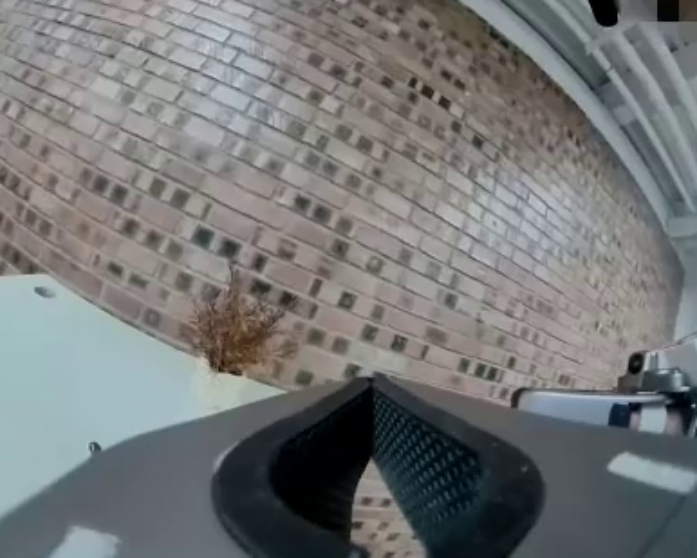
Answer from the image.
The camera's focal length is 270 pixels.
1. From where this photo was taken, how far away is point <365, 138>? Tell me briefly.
The camera is 71.8 cm from point <365, 138>.
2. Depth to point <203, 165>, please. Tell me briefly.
Around 62.1 cm.
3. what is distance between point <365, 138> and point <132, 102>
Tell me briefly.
approx 67.5 cm
